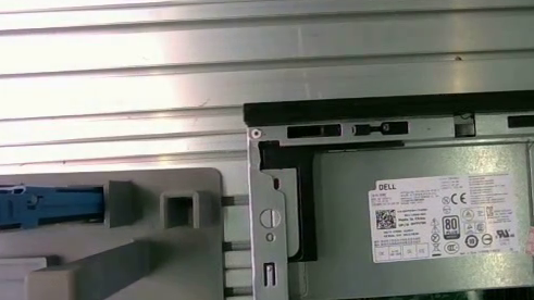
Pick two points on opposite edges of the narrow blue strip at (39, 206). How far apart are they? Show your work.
Real size ≈ 2.3 cm
Edges: (38, 187), (40, 225)
Size in the image = √((40 - 38)² + (225 - 187)²) = 38 px
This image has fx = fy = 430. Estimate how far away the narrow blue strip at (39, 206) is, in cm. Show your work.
Depth = focal length × real size / size in the image = 430 × 2.3 / 38 = 26.0 cm
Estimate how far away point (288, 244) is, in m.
0.208
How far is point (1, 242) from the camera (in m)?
0.364
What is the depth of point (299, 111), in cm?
21.2
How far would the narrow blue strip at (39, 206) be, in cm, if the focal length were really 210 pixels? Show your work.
Depth = focal length × real size / size in the image = 210 × 2.3 / 38 = 12.7 cm
